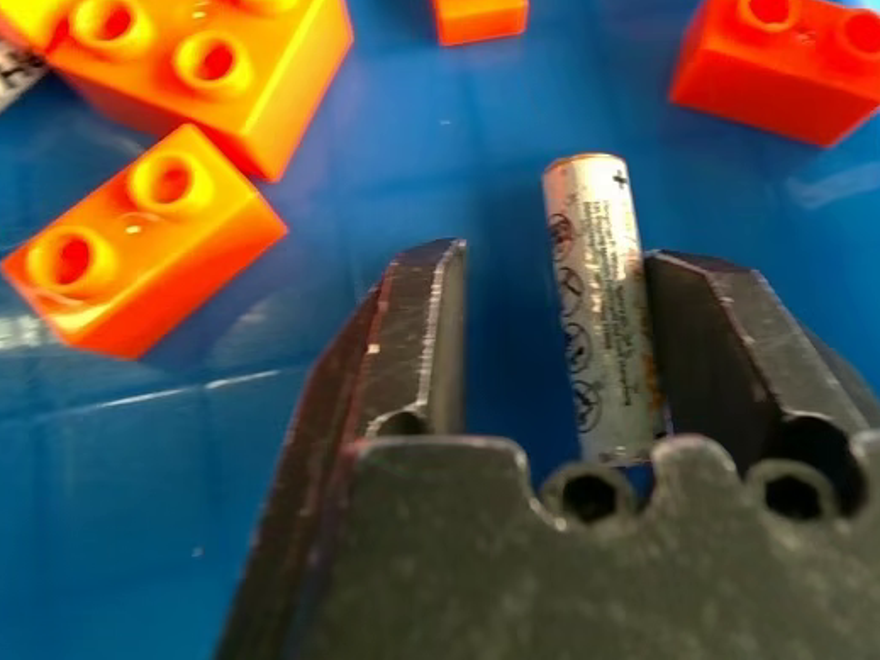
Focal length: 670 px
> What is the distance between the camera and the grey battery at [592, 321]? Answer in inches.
roughly 4.2 inches
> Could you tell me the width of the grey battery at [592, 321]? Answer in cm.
roughly 1.4 centimetres
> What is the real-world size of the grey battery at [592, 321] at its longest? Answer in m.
roughly 0.050 metres
